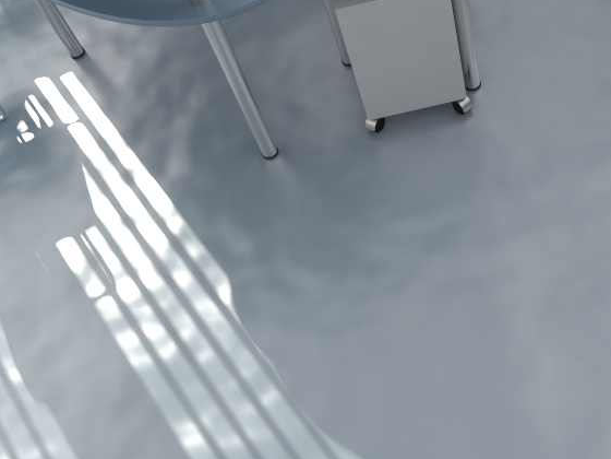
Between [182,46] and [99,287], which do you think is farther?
[182,46]

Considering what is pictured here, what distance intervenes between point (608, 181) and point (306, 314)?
1.07 m

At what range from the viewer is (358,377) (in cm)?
295

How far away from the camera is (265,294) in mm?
3193

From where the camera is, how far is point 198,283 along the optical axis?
10.8ft

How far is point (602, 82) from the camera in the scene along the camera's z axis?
3318 mm

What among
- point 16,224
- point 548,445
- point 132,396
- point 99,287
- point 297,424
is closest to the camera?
point 548,445

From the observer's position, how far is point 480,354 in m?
2.89

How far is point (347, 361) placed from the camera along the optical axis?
9.81 feet

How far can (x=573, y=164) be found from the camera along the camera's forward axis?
10.4 ft

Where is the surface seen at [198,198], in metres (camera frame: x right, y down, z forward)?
(-0.38, -0.11, 3.48)

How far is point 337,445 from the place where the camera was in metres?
2.85

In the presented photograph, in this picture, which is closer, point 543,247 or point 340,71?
point 543,247

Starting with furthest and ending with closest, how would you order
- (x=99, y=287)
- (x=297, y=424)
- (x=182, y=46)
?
(x=182, y=46), (x=99, y=287), (x=297, y=424)

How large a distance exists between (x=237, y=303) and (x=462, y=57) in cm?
113

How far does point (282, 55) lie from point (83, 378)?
143 centimetres

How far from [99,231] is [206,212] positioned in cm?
40

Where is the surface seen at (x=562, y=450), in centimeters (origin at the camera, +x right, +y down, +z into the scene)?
(72, 62, 267)

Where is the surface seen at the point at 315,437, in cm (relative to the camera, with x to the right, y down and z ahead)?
(3, 62, 288)

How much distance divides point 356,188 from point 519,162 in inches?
22.2

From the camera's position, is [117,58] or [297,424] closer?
[297,424]

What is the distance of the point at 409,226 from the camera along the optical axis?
320cm

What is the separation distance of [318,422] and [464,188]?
93cm
